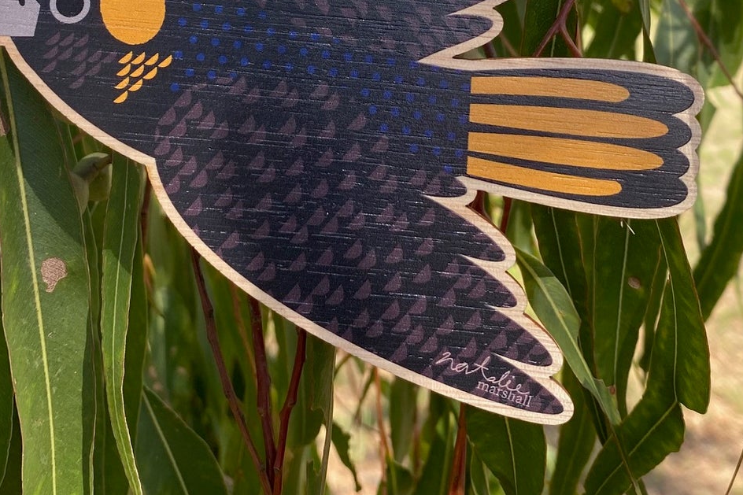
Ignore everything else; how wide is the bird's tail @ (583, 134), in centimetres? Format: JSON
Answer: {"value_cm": 2.2}
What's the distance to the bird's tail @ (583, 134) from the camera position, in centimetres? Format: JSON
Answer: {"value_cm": 26.8}
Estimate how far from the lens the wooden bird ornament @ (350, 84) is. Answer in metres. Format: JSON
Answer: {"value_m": 0.272}
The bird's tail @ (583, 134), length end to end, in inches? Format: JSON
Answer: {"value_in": 1.4}
